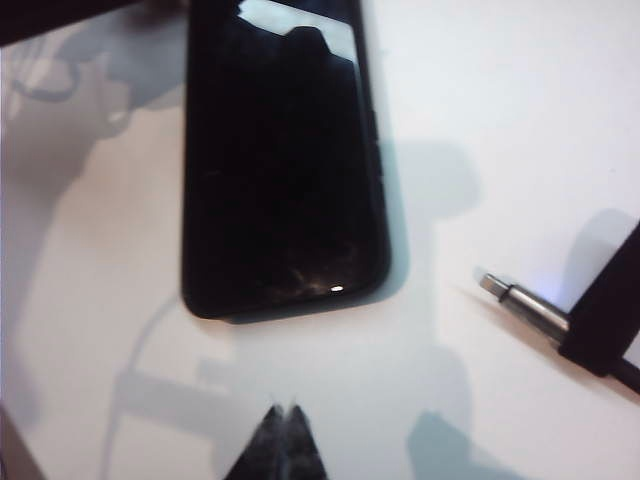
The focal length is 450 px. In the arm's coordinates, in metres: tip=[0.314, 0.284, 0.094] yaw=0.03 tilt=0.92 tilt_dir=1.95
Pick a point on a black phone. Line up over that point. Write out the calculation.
Black phone: at (285, 227)
Going straight down, the gripper lands at: (373, 403)
Offset right in the image ≈ -0.027 m
Offset up in the image ≈ 0.059 m
Image right, in the arm's axes = (cos(yaw), sin(yaw)) = (cos(0.03), sin(0.03)) = (1.000, 0.030)
Image up, in the arm's axes = (-sin(yaw), cos(yaw)) = (-0.030, 1.000)
Move = offset right × image right + offset up × image up = -0.027 × (1.000, 0.030) + 0.059 × (-0.030, 1.000) = (-0.029, 0.058) m
New position = tip + move = (0.314, 0.284) + (-0.029, 0.058) = (0.285, 0.342) m
Distance to move = √((-0.029)² + 0.058²) = 0.065 m
Lined up before the move (within 0.02 m)? 0.065 ≥ 0.02, so no
